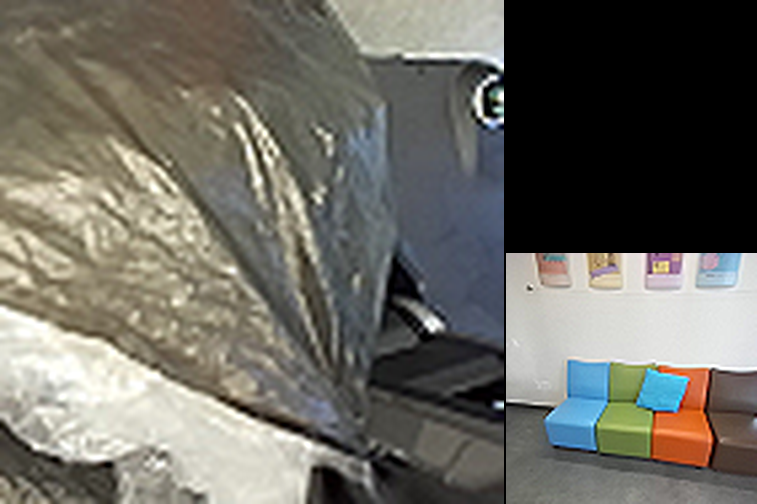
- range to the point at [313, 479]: 0.11 meters.
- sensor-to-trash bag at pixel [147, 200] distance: 0.13 meters.
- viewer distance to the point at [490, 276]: 0.55 meters.
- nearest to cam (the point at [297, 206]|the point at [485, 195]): The point at [297, 206].
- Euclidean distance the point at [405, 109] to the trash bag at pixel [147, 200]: 0.46 meters.
